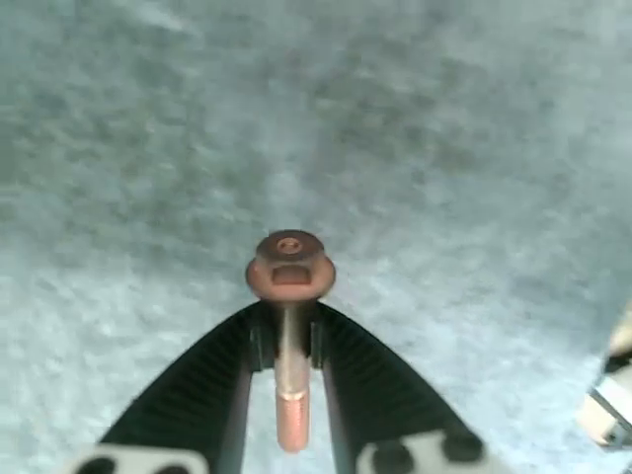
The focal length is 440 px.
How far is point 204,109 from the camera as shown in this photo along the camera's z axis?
10.9cm

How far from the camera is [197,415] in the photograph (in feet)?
0.283

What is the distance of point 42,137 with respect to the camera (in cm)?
10.3

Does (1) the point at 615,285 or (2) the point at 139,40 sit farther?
(1) the point at 615,285

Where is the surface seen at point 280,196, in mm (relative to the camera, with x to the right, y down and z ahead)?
(-10, -12, 126)

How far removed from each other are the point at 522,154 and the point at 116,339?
0.452ft

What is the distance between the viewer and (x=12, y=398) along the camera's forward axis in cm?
13.5

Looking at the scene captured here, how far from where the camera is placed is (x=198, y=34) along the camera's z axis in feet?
0.332

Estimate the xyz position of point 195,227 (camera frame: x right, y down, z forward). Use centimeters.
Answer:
(-3.3, -0.3, 12.4)

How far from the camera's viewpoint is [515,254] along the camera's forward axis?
16.1 cm

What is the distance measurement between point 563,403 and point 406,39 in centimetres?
18.4

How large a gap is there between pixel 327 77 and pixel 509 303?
0.374ft

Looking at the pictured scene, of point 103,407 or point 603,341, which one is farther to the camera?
point 603,341

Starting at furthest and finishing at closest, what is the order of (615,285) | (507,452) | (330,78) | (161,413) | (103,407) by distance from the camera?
(507,452) → (615,285) → (103,407) → (330,78) → (161,413)

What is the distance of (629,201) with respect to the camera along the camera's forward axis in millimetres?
164

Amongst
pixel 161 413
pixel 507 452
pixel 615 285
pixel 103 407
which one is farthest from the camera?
pixel 507 452

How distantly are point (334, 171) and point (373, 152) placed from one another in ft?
0.041

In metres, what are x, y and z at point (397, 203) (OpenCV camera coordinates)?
(0.026, -0.010, 0.138)

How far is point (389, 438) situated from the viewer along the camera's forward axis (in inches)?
3.13

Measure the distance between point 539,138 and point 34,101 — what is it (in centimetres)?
13.9

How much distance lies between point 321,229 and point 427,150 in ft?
0.128

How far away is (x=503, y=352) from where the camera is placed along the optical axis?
185mm

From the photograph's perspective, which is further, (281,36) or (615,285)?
(615,285)
